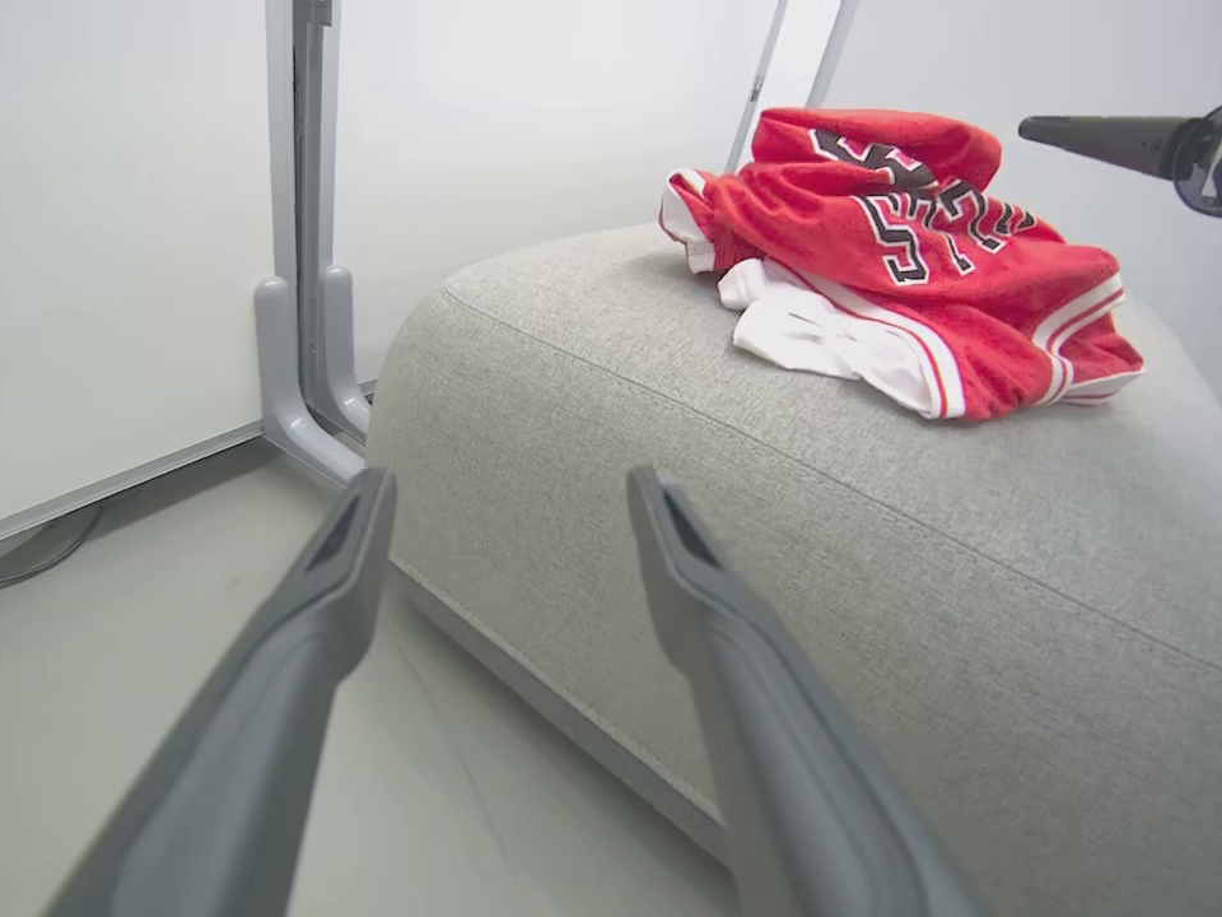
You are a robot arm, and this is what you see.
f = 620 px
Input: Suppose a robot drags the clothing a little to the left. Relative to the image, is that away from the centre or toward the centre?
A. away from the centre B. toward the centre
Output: B
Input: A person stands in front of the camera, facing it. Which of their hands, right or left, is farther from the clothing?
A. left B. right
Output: B
